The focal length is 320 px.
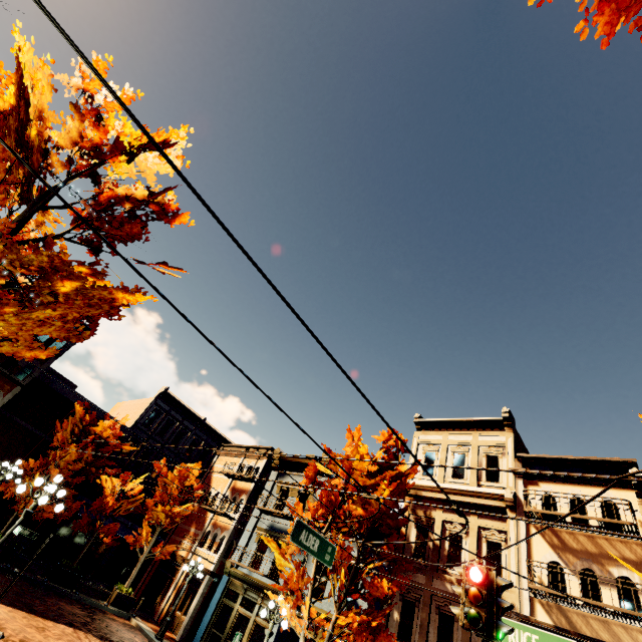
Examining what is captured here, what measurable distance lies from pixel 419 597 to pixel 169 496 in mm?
16834

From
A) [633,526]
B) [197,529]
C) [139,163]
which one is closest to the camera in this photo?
[139,163]

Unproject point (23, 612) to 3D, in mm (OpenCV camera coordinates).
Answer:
(-10974, 10752, 11844)

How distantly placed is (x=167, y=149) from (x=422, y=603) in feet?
60.3

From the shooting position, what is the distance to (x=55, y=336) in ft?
20.2

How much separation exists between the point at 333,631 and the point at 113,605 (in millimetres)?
14415

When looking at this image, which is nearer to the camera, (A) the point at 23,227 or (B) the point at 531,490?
(A) the point at 23,227

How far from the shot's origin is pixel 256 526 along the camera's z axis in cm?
2120

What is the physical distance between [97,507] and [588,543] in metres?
24.2

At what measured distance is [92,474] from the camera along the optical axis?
62.6 ft

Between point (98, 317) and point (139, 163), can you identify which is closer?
point (98, 317)

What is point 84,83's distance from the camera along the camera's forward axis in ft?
20.0

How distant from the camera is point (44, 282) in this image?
231 inches

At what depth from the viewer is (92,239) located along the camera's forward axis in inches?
256

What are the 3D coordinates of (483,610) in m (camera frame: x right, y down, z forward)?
(2.55, 4.56, 5.06)

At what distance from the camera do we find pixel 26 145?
5.21m

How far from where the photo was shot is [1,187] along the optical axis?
4.38 metres

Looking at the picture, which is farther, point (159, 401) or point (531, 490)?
point (159, 401)

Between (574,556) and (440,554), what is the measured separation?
5132 millimetres

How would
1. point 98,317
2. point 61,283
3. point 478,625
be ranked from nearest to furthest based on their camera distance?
point 478,625 < point 61,283 < point 98,317

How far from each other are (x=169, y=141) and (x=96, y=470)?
21211 mm

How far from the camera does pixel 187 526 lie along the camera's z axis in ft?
83.4

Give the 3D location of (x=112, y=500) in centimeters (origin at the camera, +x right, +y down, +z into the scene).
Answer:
(-1229, 1057, 1895)
